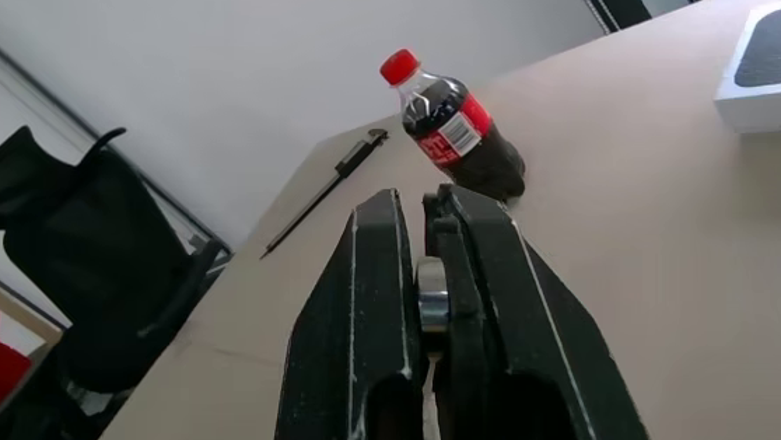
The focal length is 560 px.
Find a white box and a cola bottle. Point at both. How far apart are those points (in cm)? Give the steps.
White box: pixel (770, 95), depth ~ 31.0 cm
Cola bottle: pixel (444, 117), depth ~ 41.9 cm
Offset across the image ~ 16.9 cm
Depth offset = 41.9 - 31.0 = 10.9 cm
Distance = sqrt(offset across the image**2 + depth offset**2) = sqrt(16.9**2 + 10.9**2) = 20.1 cm
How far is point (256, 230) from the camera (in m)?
0.835
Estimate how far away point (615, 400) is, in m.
0.057
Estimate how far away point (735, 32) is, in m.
0.408
